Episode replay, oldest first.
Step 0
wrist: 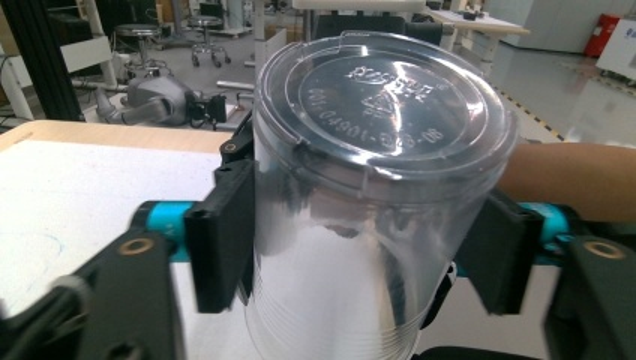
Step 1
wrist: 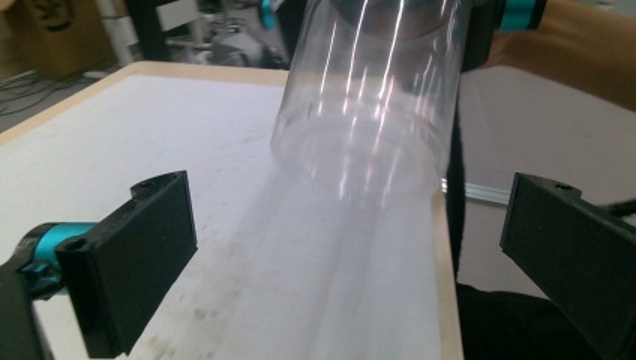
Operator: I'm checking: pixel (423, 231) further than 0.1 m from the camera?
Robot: yes
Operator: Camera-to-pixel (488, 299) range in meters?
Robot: roughly 0.381 m
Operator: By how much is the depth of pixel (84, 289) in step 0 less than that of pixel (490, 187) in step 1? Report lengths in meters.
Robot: 1.205 m
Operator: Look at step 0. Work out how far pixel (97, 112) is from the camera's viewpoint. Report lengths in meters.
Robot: roughly 1.931 m
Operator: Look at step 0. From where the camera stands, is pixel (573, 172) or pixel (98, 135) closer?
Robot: pixel (573, 172)
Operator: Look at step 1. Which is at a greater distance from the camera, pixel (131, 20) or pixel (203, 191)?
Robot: pixel (131, 20)
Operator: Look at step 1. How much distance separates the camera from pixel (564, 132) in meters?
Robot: roughly 1.619 m
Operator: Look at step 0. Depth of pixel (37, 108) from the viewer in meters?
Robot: roughly 1.820 m
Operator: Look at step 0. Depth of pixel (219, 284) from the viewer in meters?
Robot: roughly 0.076 m
